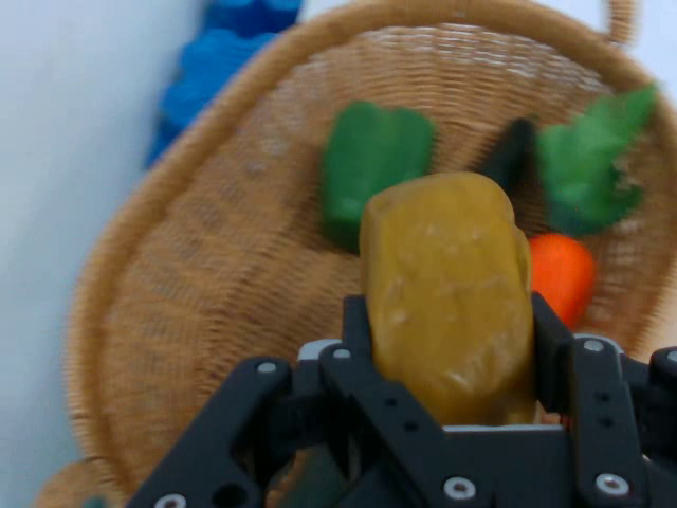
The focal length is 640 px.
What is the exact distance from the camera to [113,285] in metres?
0.350

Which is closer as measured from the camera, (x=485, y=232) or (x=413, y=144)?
(x=485, y=232)

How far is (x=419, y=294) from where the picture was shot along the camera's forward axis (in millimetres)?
166

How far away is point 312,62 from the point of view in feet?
1.334

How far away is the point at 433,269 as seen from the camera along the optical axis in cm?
16.9

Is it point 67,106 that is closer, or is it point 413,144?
point 413,144

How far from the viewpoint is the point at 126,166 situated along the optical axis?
590 mm

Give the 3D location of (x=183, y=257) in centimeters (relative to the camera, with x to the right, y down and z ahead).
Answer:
(-9.3, 0.3, 38.2)

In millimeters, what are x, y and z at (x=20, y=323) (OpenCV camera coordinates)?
(-235, 52, 477)

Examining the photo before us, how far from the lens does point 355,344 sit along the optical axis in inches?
6.02

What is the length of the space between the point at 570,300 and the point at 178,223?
225 mm

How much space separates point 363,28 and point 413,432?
1.121 ft

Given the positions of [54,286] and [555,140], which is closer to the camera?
[555,140]

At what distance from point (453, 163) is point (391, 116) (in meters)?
0.068

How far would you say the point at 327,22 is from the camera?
396 millimetres

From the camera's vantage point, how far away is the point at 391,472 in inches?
4.17

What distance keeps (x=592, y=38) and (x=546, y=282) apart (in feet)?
0.490

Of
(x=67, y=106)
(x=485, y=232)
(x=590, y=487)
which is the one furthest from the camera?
(x=67, y=106)

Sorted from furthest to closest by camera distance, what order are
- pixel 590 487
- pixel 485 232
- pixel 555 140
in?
1. pixel 555 140
2. pixel 485 232
3. pixel 590 487

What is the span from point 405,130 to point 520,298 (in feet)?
0.718

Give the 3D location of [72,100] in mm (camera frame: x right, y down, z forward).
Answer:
(-211, -122, 512)

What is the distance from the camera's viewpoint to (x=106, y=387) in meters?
0.333

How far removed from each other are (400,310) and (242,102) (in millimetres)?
258
